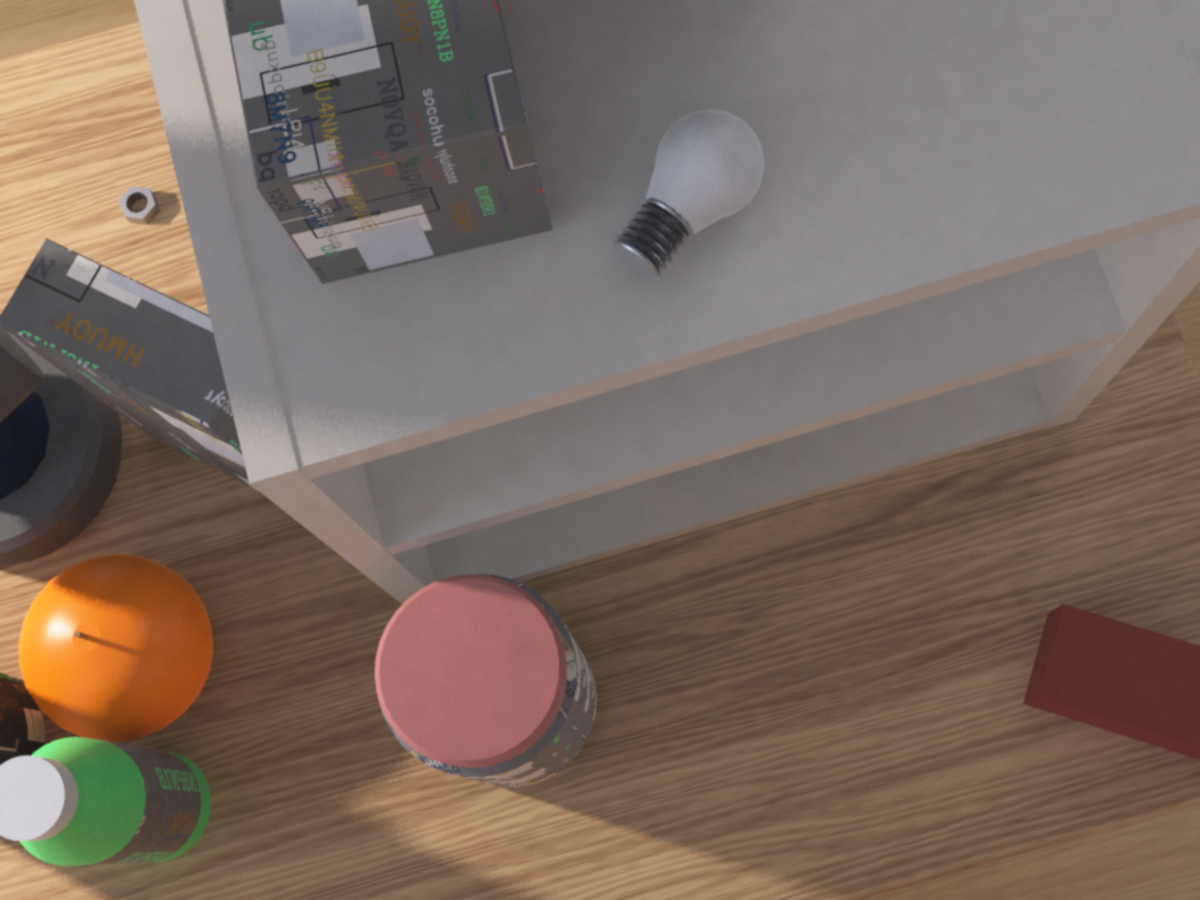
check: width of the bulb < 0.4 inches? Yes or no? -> No
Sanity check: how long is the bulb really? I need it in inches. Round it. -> About 2 inches
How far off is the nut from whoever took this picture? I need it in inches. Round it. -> About 31 inches
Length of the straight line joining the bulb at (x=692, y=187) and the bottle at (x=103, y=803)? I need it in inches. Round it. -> About 13 inches
